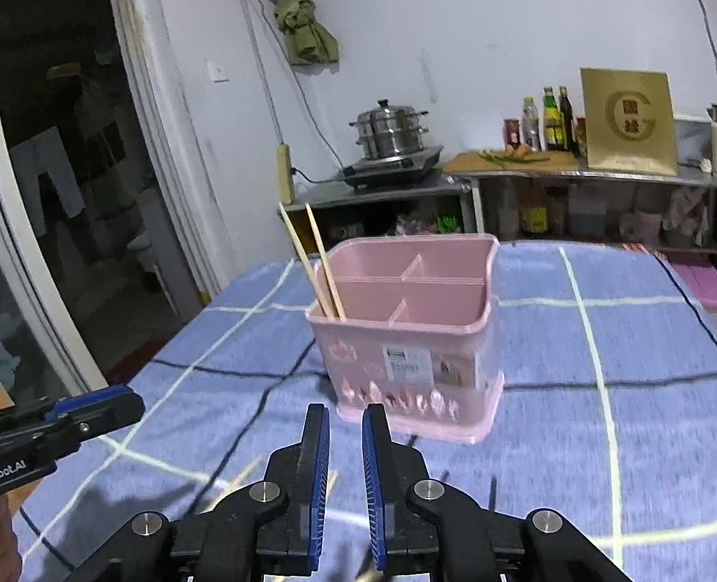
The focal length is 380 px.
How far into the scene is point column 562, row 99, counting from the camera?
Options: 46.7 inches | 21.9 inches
46.7 inches
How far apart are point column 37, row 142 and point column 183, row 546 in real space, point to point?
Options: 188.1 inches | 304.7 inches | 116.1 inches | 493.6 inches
116.1 inches
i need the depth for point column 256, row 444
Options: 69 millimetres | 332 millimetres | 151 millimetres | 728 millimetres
332 millimetres
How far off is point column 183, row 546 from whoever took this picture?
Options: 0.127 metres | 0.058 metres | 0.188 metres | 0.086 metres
0.058 metres
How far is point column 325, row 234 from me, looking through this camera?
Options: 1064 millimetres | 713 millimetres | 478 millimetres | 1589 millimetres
1589 millimetres
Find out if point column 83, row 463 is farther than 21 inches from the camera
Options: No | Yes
No
